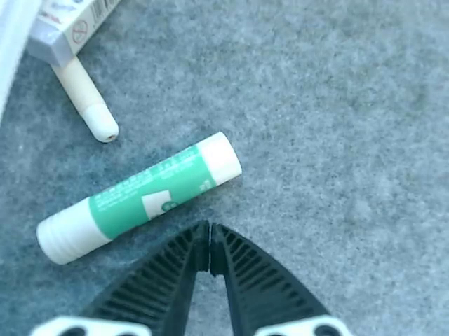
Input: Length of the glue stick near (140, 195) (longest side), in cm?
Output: I'd put the glue stick near (140, 195) at 8.1 centimetres.
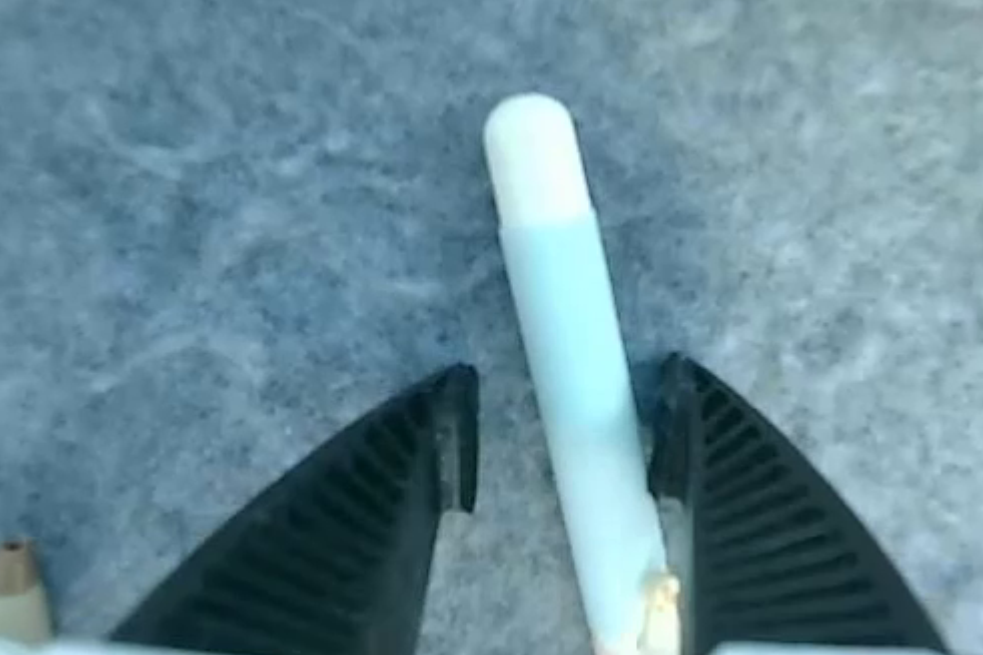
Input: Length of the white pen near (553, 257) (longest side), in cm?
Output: I'd put the white pen near (553, 257) at 7.5 centimetres.
